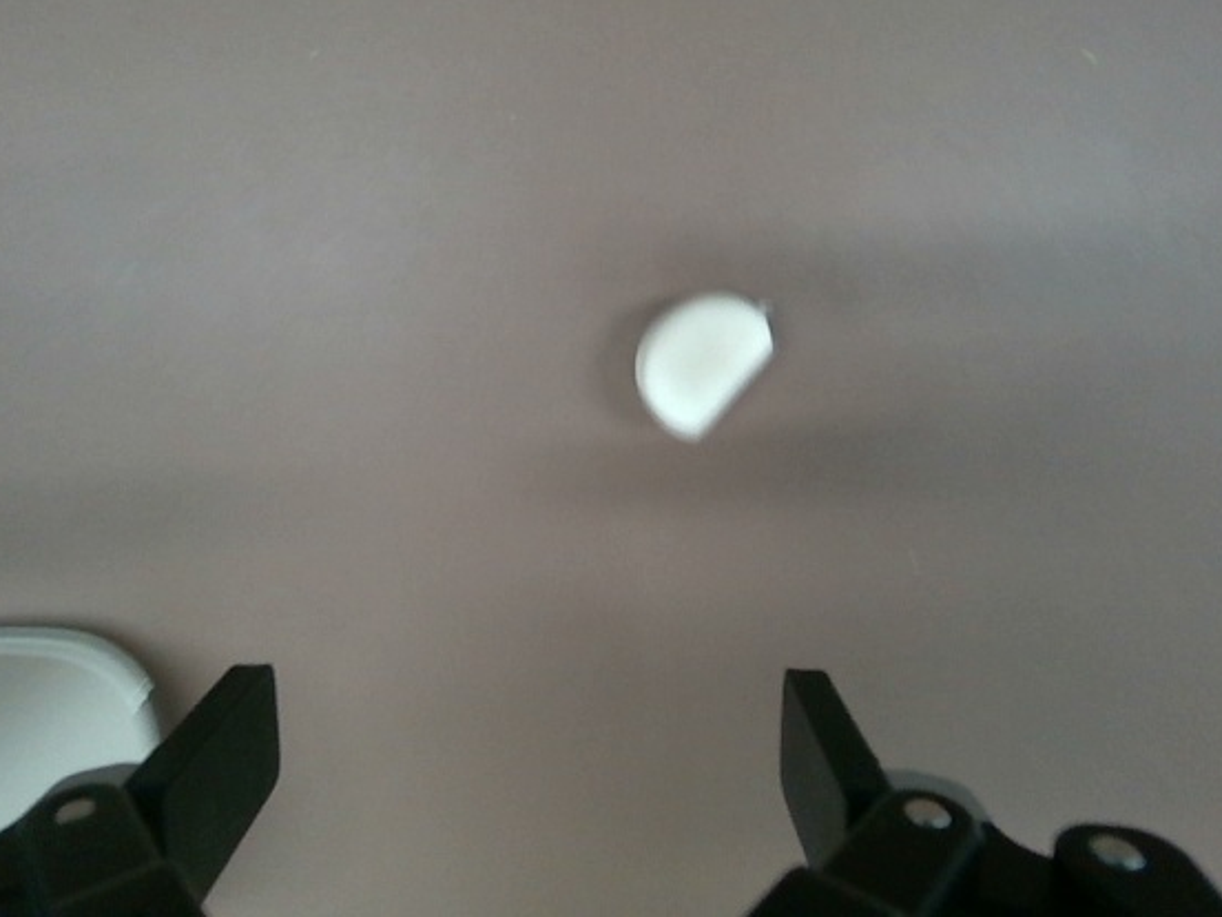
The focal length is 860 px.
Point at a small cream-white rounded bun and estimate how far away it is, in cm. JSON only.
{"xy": [705, 351], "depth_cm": 37.4}
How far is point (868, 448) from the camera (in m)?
0.407
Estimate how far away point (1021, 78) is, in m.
0.383
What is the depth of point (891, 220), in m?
0.391
